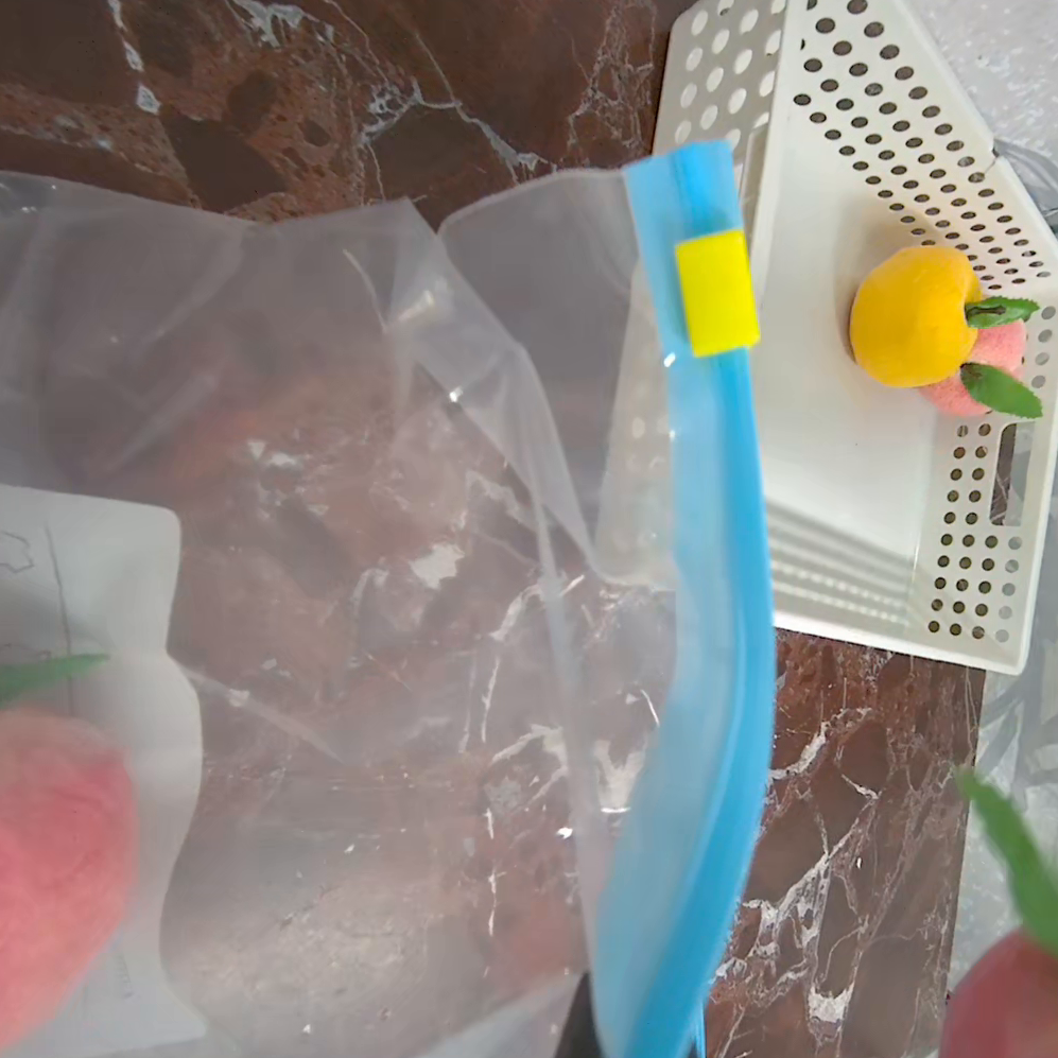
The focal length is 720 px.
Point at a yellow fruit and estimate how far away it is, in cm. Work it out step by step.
Position in the image: (912, 336)
Edges: (853, 306), (968, 324)
Apparent size = sqrt((968 - 853)^2 + (324 - 306)^2) = 116 px
True size ≈ 6.4 cm
Depth = focal length * true size / apparent size = 720 * 6.4 / 116 = 39.7 cm
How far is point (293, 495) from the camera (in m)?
0.233
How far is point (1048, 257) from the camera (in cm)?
46.0
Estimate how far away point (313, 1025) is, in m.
0.247
